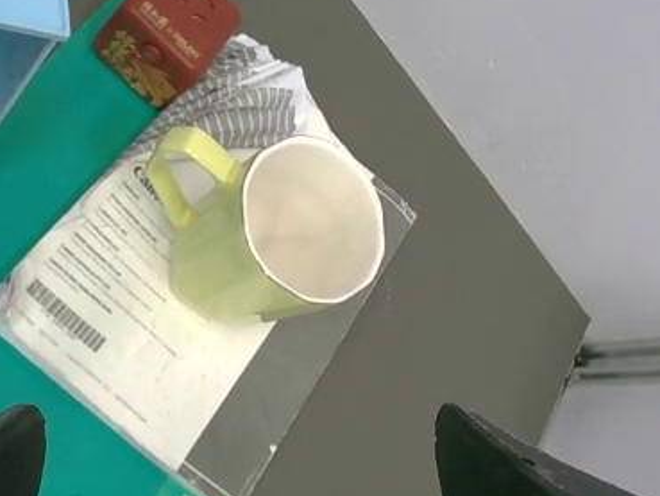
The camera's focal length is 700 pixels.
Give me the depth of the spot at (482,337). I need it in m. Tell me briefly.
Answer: Looking through the camera, the spot at (482,337) is about 0.593m away.
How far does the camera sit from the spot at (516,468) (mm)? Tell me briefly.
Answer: The spot at (516,468) sits 106mm from the camera.
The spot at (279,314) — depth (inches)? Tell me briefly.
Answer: From where the picture was taken, the spot at (279,314) is about 14.0in away.
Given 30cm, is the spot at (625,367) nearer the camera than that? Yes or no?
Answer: No
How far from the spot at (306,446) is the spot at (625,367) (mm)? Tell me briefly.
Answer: Straight-line distance, the spot at (625,367) to the spot at (306,446): 366mm.
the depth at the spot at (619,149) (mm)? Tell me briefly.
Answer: Looking through the camera, the spot at (619,149) is about 559mm away.
